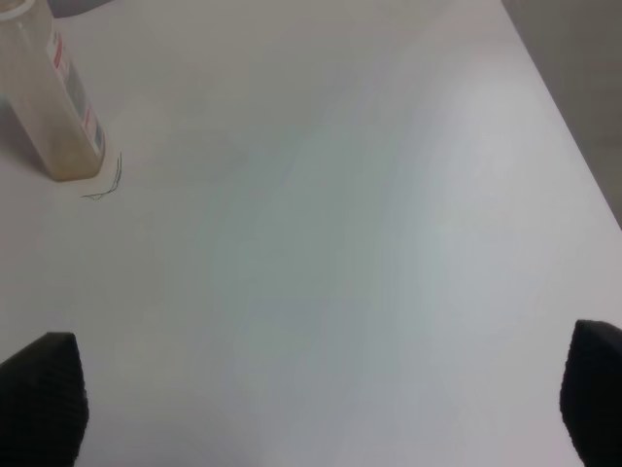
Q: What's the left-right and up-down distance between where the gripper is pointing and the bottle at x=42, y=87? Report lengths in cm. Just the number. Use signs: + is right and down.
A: [-18.5, -1.5]
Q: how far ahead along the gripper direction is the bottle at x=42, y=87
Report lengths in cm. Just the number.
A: 31.2
